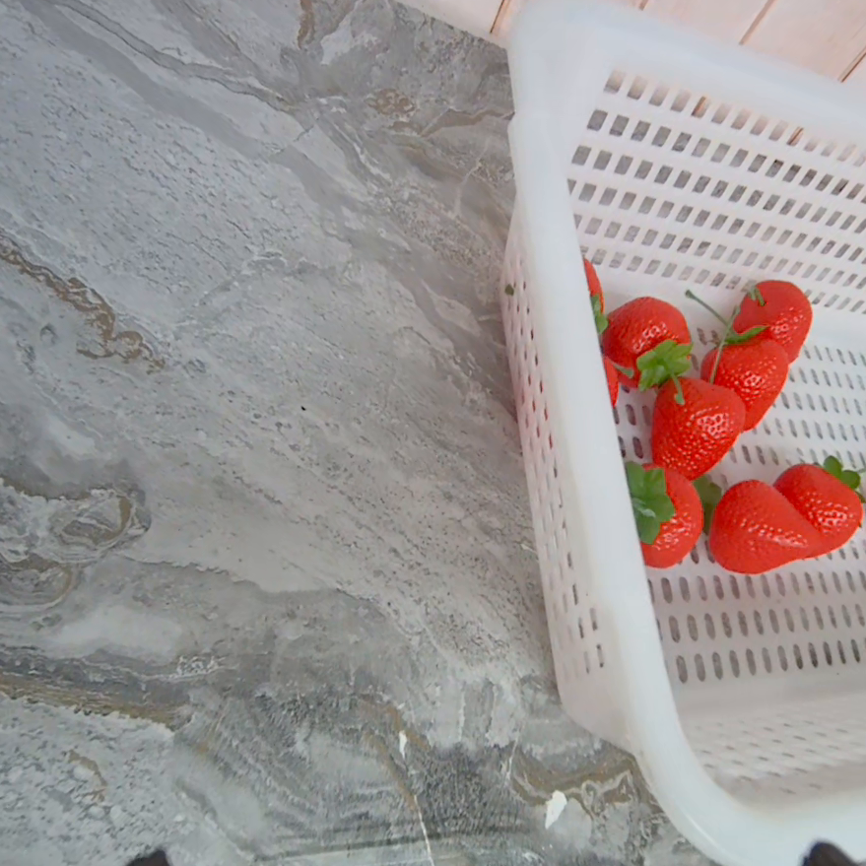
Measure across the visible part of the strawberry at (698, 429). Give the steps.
Real span ~ 3.7 cm
Edges: (654, 407), (732, 447)
Span in pixels = sqrt((732 - 654)**2 + (447 - 407)**2) = 88 px
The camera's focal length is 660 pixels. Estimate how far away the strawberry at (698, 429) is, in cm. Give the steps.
Depth = focal length * real span / span in pixels = 660 * 3.7 / 88 = 27.8 cm
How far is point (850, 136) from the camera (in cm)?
28.2
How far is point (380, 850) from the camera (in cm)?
21.6
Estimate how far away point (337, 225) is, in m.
0.290
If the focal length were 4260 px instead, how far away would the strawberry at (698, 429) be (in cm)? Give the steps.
Depth = focal length * real span / span in pixels = 4260 * 3.7 / 88 = 179.1 cm
